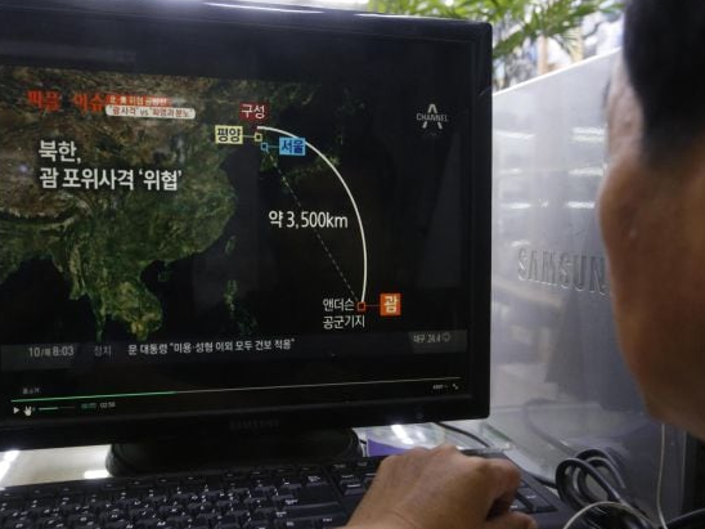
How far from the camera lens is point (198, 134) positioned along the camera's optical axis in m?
0.67

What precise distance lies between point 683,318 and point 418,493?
283 mm

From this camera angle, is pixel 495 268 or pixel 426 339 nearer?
pixel 426 339

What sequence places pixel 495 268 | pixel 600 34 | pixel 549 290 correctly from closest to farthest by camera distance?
pixel 549 290, pixel 495 268, pixel 600 34

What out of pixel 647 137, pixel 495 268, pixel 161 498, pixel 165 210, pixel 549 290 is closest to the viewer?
pixel 647 137

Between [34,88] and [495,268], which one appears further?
[495,268]

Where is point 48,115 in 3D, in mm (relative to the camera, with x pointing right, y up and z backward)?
(-301, 148, -642)

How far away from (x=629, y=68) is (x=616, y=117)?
0.04 meters

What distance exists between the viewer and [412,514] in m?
0.49

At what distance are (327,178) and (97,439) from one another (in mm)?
360

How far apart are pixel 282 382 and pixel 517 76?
50.8 inches

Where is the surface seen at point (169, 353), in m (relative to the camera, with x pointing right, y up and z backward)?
(-0.19, -0.09, -0.68)

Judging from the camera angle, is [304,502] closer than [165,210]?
Yes

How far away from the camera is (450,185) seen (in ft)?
2.44

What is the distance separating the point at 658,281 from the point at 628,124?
8cm

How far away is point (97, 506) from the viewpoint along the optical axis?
1.78ft

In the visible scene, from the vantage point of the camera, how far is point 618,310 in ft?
1.15

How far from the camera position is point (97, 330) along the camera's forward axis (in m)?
0.66

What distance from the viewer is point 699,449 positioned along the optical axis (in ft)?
1.93

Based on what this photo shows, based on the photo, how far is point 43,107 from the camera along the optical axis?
64cm

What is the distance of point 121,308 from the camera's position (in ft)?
2.18

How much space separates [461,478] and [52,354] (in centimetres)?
42

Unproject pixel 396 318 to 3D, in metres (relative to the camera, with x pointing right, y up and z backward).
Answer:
(0.05, -0.06, -0.73)
